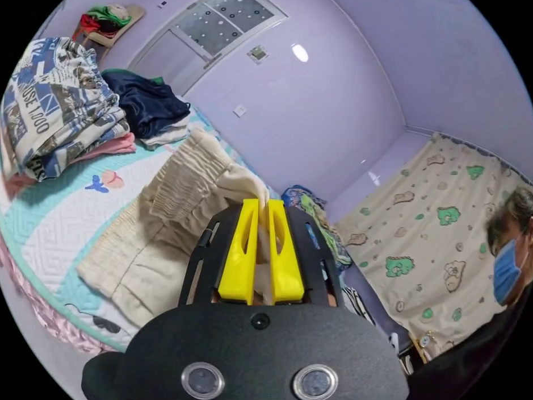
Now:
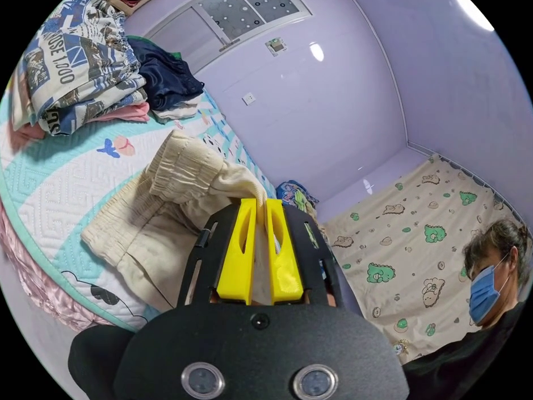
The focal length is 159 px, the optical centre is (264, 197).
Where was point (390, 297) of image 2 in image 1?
[412, 288]
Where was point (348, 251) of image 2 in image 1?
[363, 248]
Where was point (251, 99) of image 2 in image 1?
[242, 110]
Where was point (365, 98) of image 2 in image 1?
[355, 89]
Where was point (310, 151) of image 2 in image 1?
[309, 153]
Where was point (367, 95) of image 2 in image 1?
[357, 87]
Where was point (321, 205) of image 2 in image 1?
[330, 205]
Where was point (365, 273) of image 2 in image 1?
[384, 268]
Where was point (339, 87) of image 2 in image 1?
[328, 83]
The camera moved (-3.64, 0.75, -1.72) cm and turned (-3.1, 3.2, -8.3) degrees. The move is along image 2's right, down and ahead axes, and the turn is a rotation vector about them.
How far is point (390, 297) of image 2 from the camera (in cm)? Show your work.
Same point in image 1: (412, 288)
Lens distortion: too large to triangulate
Depth ≈ 87.8 cm
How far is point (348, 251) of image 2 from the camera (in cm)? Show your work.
Same point in image 1: (363, 248)
Lens distortion: too large to triangulate
Depth ≈ 137.4 cm
